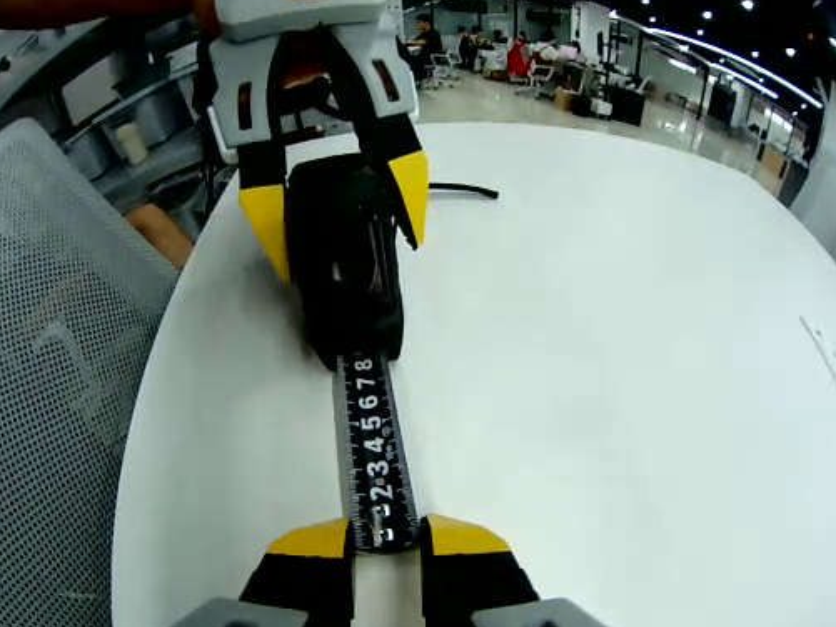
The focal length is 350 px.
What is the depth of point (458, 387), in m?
0.161
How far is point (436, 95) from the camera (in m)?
3.260
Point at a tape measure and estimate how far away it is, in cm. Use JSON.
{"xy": [382, 512], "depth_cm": 11.2}
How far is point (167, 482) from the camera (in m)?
0.138
